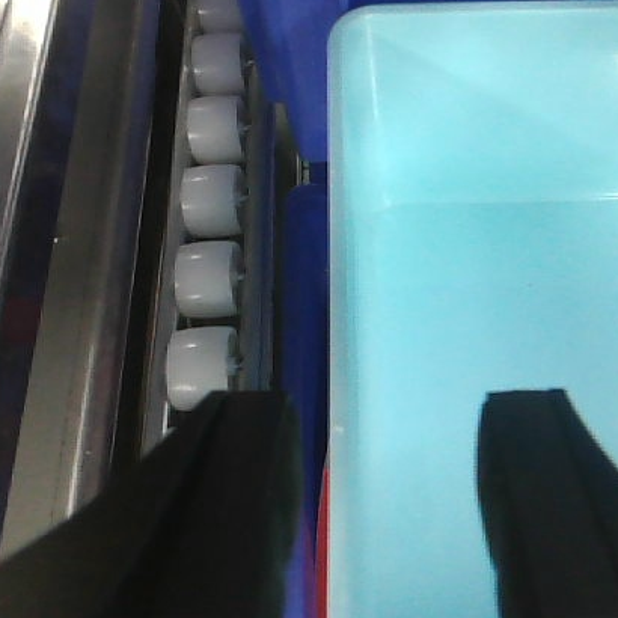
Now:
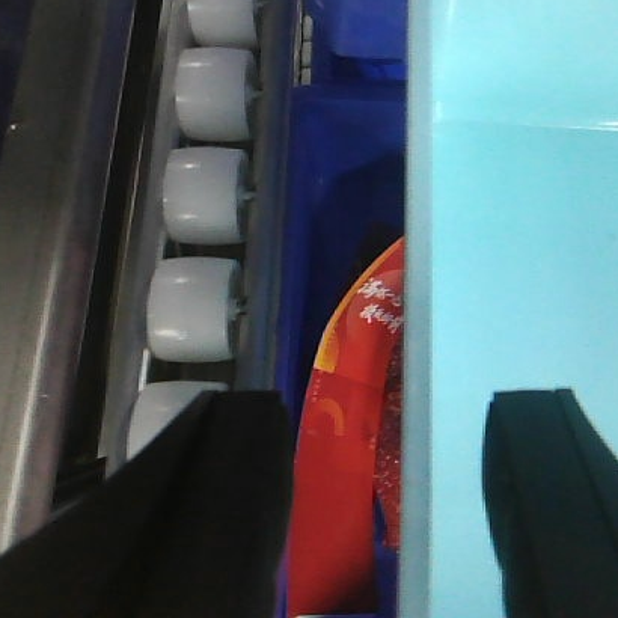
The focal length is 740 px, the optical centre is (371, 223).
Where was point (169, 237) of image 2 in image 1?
[181, 314]
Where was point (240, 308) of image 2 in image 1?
[238, 364]
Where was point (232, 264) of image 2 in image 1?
[231, 330]
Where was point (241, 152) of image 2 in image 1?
[234, 244]
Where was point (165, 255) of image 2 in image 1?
[178, 328]
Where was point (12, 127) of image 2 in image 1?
[56, 240]
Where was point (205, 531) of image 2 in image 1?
on the gripper
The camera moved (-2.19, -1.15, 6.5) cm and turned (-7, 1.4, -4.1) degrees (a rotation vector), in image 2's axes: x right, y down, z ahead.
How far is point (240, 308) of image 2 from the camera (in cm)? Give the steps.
Match in image 1: (238, 364)
Lens distortion: small
Corrected for the turn = (238, 364) rotated by (7, -1.4, 4.1) degrees = (215, 262)
Parallax in y = 262 - 308 = -46 px
Pixels from centre = 262 - 223 = 39 px
Depth = (focal length * move down - pixels from centre * move ahead) / parallax = (740 * (-1.15) - 39 * 6.5) / (-46) = (-851 - 253.5) / (-46) = -1104.5 / (-46) = 24.0 cm
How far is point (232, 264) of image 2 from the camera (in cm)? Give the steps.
Match in image 1: (231, 330)
Lens distortion: small
Corrected for the turn = (231, 330) rotated by (7, -1.4, 4.1) degrees = (210, 228)
Parallax in y = 228 - 264 = -36 px
Pixels from centre = 228 - 223 = 5 px
Depth = (focal length * move down - pixels from centre * move ahead) / parallax = (740 * (-1.15) - 5 * 6.5) / (-36) = (-851 - 32.5) / (-36) = -883.5 / (-36) = 24.5 cm
